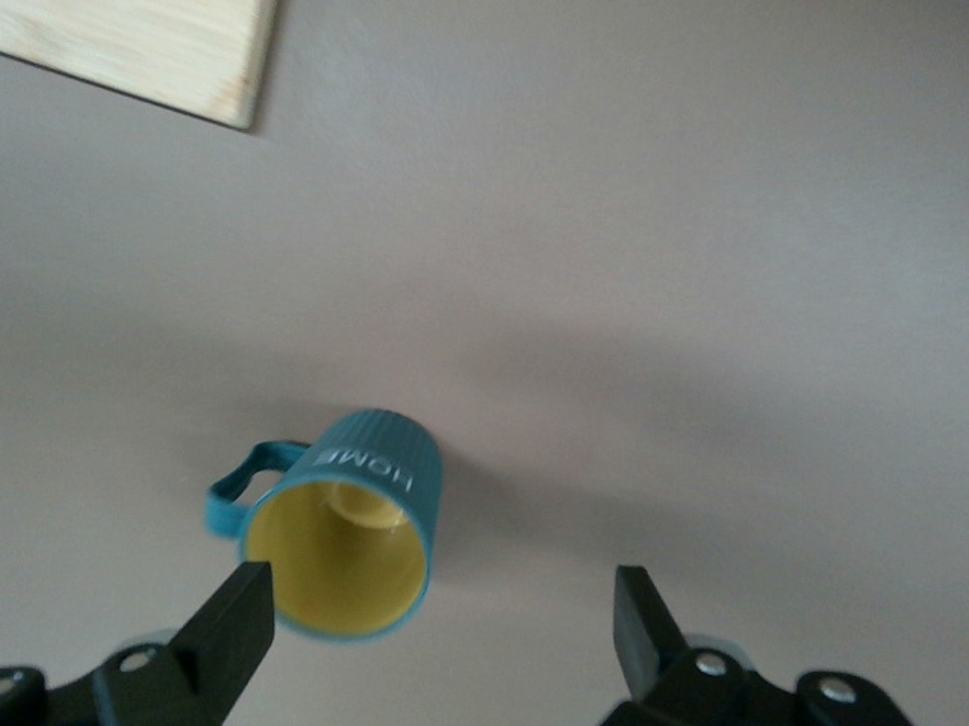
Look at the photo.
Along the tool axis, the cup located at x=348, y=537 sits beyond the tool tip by 163 millimeters.
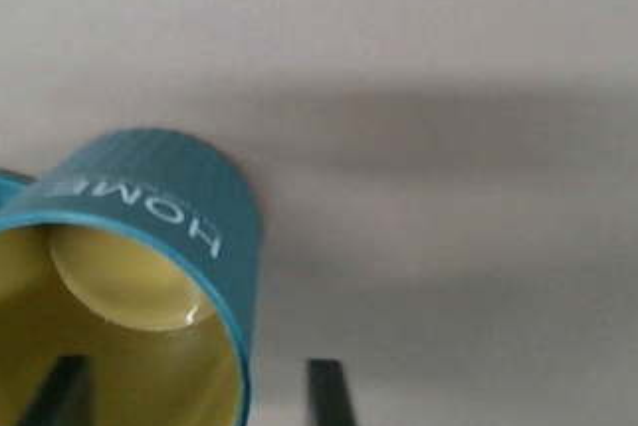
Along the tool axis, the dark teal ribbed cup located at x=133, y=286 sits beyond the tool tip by 99 millimeters.
